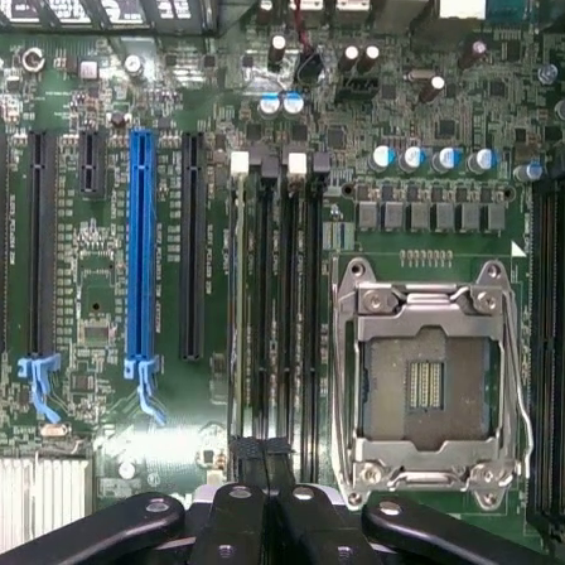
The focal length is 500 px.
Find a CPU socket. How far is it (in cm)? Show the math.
Pixel: (426, 382)
Edges: (430, 489), (434, 284)
Apparent size = √((434 - 430)² + (489 - 284)²) = 205 px
Real size ≈ 8.4 cm
Distance from the camera = focal length × real size / apparent size = 500 × 8.4 / 205 = 20.5 cm
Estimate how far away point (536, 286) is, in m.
0.20
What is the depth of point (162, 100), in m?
0.21
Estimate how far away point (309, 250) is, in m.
0.20
